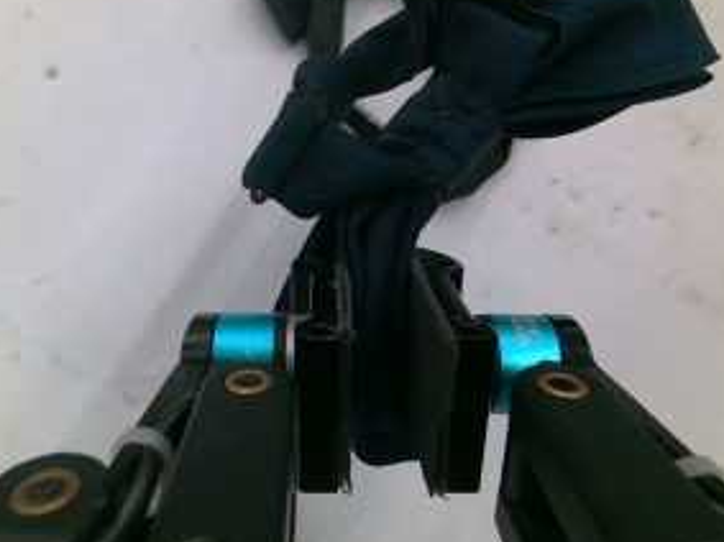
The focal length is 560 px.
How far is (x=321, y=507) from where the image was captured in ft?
0.564

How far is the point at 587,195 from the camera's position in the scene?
8.59 inches

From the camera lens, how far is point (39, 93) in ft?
0.689

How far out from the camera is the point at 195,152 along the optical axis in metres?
0.208

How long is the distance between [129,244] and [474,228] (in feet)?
0.413

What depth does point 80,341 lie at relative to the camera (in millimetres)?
180

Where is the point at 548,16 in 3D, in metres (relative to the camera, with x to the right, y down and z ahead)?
(0.029, -0.040, 0.090)

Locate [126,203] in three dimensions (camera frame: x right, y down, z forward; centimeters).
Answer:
(-8.7, -2.5, 19.9)

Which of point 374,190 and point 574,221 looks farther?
point 574,221

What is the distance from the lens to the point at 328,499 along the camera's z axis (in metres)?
0.173

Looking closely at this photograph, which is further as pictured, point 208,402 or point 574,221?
point 574,221

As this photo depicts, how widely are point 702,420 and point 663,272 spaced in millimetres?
52

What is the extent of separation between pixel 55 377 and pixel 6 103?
113mm

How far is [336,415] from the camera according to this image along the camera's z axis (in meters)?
0.081

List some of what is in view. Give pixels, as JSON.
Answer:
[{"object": "tie", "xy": [489, 77]}]

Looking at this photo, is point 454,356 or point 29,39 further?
point 29,39

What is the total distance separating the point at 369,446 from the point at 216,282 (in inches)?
4.46

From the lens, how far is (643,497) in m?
0.053
